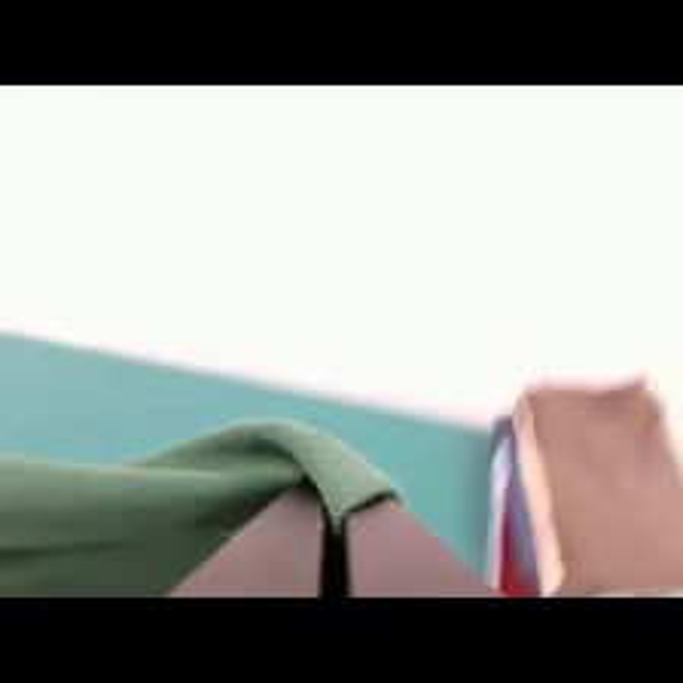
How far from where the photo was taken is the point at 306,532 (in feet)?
0.418

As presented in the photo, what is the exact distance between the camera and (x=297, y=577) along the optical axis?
110mm

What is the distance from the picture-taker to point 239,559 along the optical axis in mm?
115

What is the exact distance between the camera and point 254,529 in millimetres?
128

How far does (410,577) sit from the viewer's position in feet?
0.352
